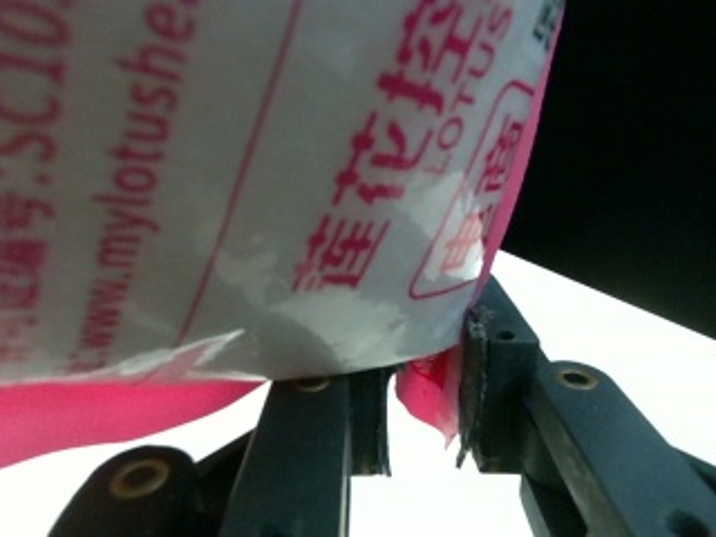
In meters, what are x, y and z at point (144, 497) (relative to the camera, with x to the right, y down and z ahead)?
(-0.024, 0.026, 0.056)

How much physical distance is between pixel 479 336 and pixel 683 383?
20.8 centimetres

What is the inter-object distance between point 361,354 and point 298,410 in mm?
13

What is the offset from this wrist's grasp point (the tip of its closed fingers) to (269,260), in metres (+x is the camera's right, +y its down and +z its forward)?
(-0.024, -0.007, -0.057)

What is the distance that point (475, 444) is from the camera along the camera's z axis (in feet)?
0.266

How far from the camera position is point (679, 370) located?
23.5cm

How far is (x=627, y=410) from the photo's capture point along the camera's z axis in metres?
0.065

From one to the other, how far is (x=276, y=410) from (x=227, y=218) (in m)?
0.031

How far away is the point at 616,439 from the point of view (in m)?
0.060

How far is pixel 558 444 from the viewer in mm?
64

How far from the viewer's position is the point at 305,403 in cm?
6.9

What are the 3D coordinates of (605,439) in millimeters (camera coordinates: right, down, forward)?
(31, 22, 60)

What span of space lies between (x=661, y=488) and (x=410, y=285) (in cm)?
3.7

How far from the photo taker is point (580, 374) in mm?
74

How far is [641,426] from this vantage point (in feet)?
0.204

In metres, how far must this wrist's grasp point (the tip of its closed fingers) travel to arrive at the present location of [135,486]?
0.070

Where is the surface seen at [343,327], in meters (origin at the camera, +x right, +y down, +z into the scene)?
(-0.002, 0.008, 0.068)

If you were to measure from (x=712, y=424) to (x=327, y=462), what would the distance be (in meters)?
0.221

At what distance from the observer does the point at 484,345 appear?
7.5 centimetres
